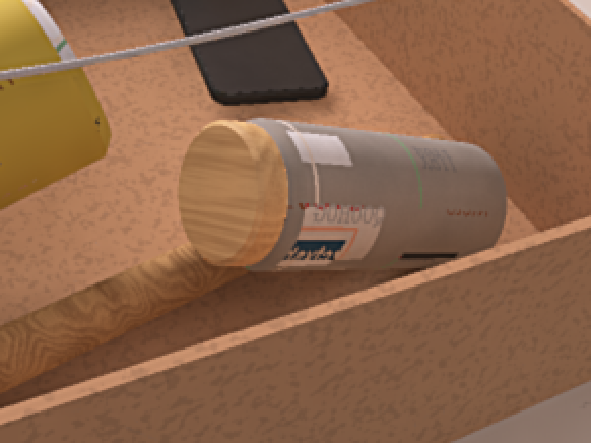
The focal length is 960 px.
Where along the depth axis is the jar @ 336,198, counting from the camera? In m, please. About 0.385 m from the camera.
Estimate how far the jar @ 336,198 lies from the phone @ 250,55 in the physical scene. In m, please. Estimated: 0.228 m.
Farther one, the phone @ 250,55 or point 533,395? The phone @ 250,55 is further away.
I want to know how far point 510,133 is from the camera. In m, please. Estimated at 0.521 m.
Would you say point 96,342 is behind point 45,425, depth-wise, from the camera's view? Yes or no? yes
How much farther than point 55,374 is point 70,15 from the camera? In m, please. 0.200 m, approximately.
